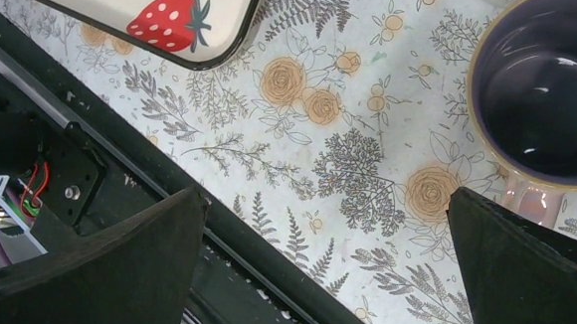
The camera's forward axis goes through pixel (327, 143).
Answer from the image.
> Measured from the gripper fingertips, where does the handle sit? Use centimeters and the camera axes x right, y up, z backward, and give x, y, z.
[9.3, -0.7, -4.3]
